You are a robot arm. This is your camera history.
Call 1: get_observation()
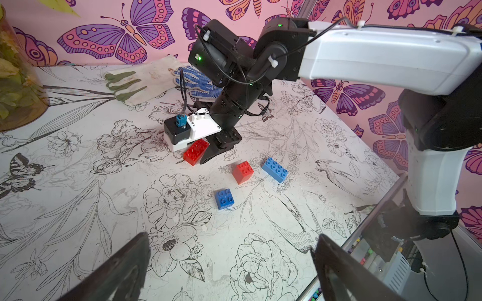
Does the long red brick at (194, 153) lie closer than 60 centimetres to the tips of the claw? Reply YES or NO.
YES

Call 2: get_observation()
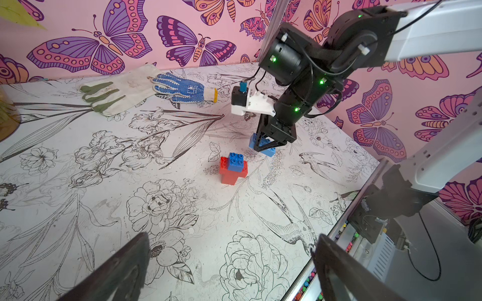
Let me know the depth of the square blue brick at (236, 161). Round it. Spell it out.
Thirty-six centimetres

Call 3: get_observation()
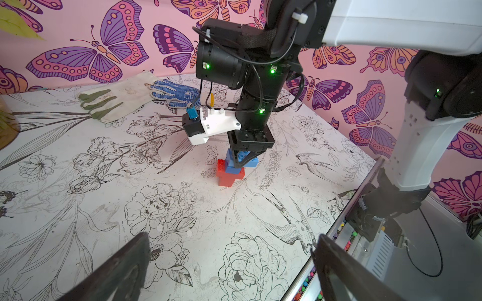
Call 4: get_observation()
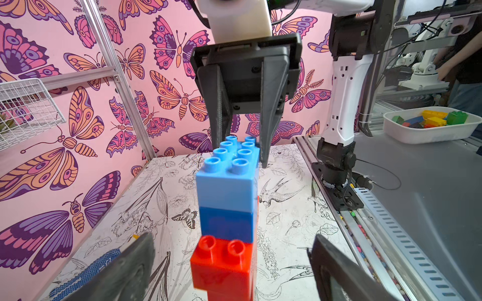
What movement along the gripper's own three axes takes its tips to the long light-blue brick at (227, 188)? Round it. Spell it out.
Left: zero centimetres, up: three centimetres and forward: one centimetre

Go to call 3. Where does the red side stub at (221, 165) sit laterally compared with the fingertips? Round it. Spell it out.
Left: three centimetres

